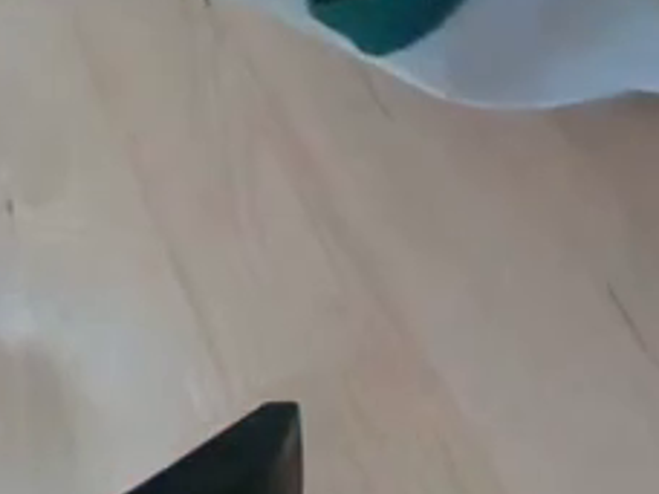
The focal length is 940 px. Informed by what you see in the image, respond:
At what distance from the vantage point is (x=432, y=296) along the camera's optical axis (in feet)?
0.610

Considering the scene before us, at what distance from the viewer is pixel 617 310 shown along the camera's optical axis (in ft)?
0.528

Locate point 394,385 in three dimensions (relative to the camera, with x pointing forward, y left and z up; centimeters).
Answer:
(18.5, -1.3, -2.7)

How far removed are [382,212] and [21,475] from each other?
12.1 cm

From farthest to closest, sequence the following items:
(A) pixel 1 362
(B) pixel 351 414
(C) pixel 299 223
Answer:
(A) pixel 1 362
(C) pixel 299 223
(B) pixel 351 414

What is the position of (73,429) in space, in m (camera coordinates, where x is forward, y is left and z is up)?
(0.240, 0.063, -0.046)

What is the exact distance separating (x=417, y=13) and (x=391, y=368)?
0.105 metres

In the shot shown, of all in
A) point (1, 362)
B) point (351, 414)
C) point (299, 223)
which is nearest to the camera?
point (351, 414)

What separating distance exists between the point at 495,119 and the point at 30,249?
14.8 centimetres

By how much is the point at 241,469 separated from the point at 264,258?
13.3 centimetres

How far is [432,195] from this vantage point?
19.4 cm

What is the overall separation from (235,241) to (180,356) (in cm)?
3.0

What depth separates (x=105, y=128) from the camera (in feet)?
0.889

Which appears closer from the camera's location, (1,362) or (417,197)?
(417,197)

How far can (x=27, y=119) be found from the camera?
0.297m

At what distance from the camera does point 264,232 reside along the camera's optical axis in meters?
0.220

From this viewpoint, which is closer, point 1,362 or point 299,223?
point 299,223

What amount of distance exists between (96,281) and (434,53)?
17.0 centimetres

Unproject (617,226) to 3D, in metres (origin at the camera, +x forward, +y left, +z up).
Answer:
(0.166, -0.053, 0.004)

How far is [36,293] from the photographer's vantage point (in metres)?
0.267

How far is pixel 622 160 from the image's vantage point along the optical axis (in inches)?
6.66

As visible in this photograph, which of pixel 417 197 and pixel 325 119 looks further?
pixel 325 119

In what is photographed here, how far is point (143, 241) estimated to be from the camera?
0.808 feet
